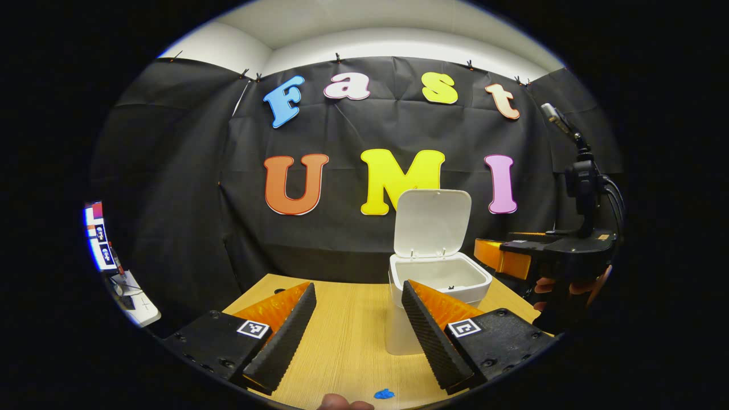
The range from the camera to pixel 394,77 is 58.2 cm.
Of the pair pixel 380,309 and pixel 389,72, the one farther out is pixel 389,72.
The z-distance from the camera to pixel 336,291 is 59.2 cm.
